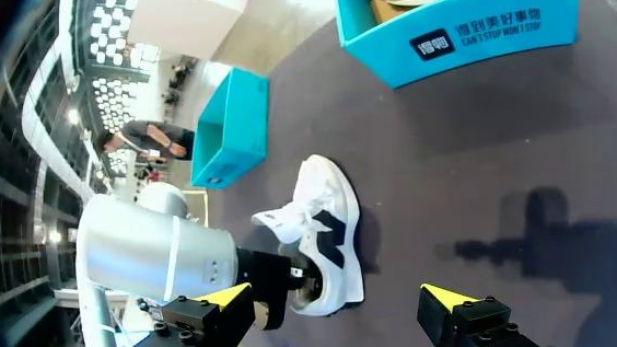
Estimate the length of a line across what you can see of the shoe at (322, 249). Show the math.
Physical span: about 21.8 cm
Edges: (295, 189), (346, 302)
Span in the image = sqrt((346 - 295)^2 + (302 - 189)^2) = 124 px
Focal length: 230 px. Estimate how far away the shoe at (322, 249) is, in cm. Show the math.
Distance from the camera = focal length * physical span / span in the image = 230 * 21.8 / 124 = 40.4 cm
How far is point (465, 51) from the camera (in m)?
0.246
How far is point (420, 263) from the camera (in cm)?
32.7
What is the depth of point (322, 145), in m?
0.480
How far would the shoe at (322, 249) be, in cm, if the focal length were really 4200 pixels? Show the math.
Distance from the camera = focal length * physical span / span in the image = 4200 * 21.8 / 124 = 738.4 cm
